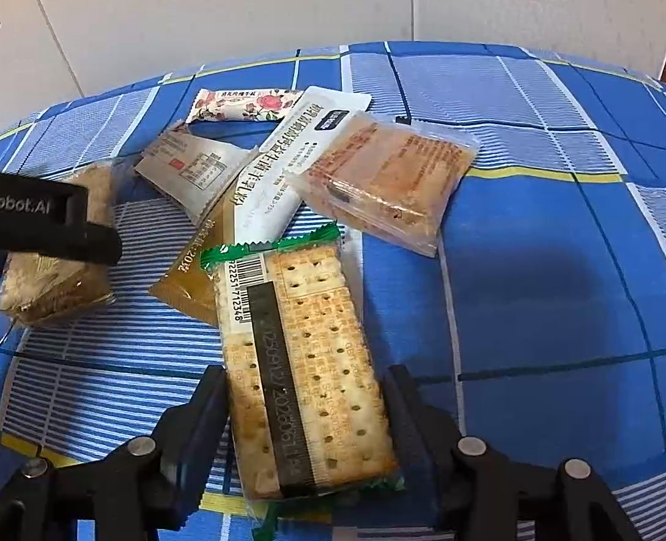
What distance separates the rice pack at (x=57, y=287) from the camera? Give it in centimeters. Estimated at 13.7 centimeters.
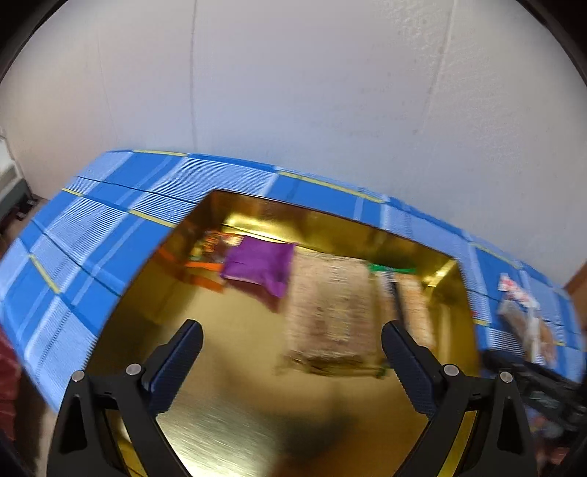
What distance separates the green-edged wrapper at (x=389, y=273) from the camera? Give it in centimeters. Estimated at 20.8 centimeters.
